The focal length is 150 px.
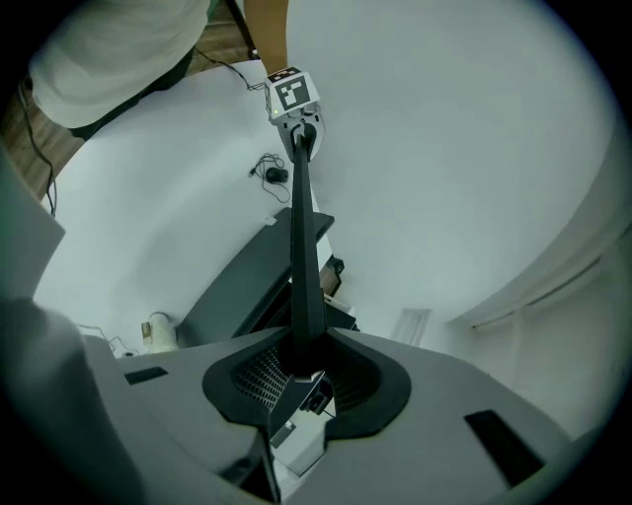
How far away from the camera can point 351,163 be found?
3.611ft

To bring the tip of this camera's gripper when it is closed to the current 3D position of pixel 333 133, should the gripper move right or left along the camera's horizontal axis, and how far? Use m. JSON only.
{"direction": "right", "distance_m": 0.148}

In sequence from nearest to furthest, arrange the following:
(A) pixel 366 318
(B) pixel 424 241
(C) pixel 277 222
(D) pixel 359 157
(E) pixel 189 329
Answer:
(E) pixel 189 329 → (C) pixel 277 222 → (D) pixel 359 157 → (B) pixel 424 241 → (A) pixel 366 318

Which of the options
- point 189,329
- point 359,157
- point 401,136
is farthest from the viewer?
point 359,157

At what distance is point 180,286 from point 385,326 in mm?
3323

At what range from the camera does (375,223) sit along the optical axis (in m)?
1.476

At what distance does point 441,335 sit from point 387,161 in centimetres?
309.2

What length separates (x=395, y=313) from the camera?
9.219 feet

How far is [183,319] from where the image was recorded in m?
0.397

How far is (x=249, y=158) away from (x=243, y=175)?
0.071m

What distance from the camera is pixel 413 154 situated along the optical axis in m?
0.816

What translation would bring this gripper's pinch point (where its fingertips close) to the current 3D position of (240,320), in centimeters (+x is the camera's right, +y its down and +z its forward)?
(-19.7, 13.3, 25.8)

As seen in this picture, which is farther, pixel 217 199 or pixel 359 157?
pixel 359 157

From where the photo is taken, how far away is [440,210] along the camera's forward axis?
3.309ft

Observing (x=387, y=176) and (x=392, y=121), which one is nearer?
(x=392, y=121)

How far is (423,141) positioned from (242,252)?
4.080ft

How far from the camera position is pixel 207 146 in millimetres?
351

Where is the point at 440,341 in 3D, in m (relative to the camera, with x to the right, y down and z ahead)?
(2.310, 1.645, 2.009)

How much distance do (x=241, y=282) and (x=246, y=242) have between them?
7.27 inches

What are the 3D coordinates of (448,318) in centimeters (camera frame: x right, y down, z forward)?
(244.9, 120.7, 205.9)

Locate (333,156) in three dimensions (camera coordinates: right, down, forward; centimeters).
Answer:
(15.4, -80.5, 112.1)

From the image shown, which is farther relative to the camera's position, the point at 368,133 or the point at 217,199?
the point at 368,133

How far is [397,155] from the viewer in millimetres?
880

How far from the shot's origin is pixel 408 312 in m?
2.712

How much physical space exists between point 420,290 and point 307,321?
2.464 meters

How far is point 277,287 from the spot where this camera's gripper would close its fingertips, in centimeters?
32.7

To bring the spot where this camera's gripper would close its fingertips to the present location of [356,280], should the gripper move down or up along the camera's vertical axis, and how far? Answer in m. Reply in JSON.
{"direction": "down", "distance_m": 0.438}
